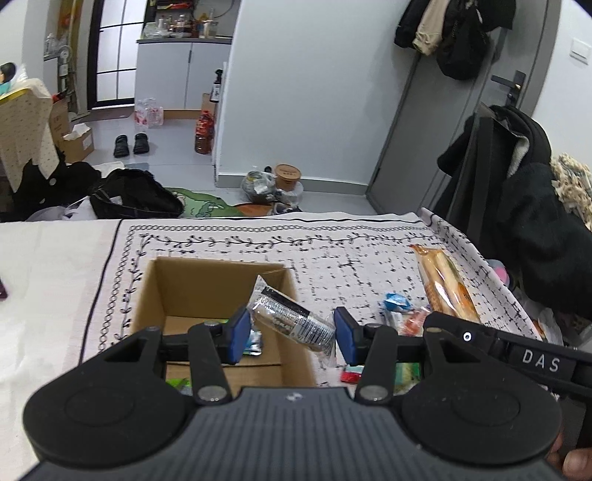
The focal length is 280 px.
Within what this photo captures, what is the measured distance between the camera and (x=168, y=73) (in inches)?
73.47

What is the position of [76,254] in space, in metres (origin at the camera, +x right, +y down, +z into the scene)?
(-0.367, 0.012, 0.360)

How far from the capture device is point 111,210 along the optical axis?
833 mm

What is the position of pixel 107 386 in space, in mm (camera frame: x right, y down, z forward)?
(-48, 36, 52)

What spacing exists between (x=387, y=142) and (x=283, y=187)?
704 millimetres

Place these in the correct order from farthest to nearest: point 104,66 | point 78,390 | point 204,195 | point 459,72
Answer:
point 104,66
point 204,195
point 459,72
point 78,390

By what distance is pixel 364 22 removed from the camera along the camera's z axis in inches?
38.85

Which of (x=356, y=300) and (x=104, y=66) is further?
(x=104, y=66)

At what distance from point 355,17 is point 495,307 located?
1345mm

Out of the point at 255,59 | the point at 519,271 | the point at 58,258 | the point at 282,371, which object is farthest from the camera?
the point at 255,59

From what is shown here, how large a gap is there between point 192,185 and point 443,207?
1.234m

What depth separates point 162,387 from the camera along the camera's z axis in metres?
0.057

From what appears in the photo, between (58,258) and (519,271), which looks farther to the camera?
(519,271)

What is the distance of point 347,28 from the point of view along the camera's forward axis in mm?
1005

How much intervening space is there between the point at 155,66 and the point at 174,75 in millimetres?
203

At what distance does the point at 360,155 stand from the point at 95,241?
1.469m

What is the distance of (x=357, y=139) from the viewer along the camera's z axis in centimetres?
146.2

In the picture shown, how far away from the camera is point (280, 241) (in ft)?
1.603

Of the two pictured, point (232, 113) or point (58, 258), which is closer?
point (58, 258)

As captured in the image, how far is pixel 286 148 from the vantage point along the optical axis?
4.679 feet

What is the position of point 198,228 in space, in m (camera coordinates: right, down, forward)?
(-0.167, -0.033, 0.469)

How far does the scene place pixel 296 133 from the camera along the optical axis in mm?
1376

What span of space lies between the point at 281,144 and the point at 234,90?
392 mm
